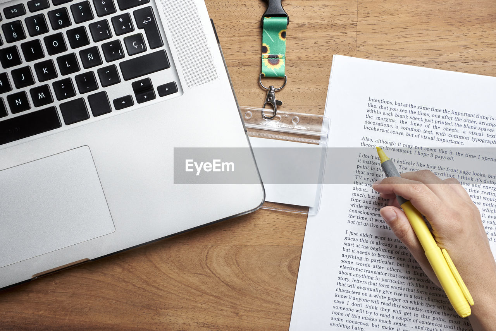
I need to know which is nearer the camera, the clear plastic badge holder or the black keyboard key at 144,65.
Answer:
Of the two, the clear plastic badge holder and the black keyboard key at 144,65, the one nearest the camera is the black keyboard key.
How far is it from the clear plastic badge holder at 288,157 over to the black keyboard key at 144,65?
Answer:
Taking depth into account, the clear plastic badge holder at 288,157 and the black keyboard key at 144,65 are 14.3 cm apart.
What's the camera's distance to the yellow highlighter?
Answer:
The distance from the camera to the yellow highlighter comes out to 29.9 cm.
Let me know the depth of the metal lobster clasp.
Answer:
Seen from the camera, the metal lobster clasp lies at a depth of 33.5 cm.
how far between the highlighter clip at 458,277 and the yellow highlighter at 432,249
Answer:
distance from the highlighter clip at 458,277 to the yellow highlighter at 432,249 is roughly 2.8 cm
